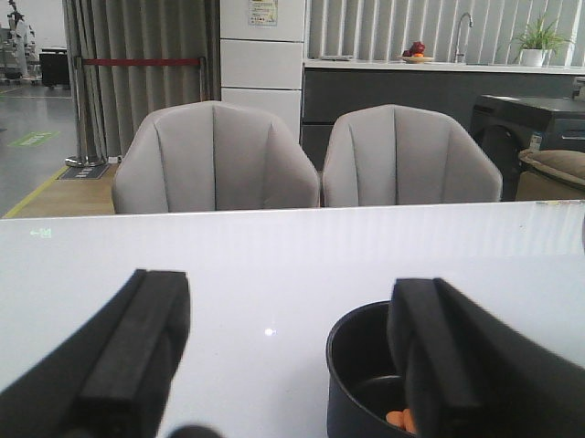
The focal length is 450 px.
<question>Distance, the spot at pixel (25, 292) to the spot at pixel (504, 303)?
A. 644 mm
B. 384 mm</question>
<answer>A</answer>
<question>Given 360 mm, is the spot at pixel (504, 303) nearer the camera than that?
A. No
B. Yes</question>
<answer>A</answer>
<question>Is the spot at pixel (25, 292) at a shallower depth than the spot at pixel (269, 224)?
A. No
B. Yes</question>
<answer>B</answer>
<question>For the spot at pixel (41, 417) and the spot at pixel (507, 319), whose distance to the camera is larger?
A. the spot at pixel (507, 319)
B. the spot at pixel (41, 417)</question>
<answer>A</answer>
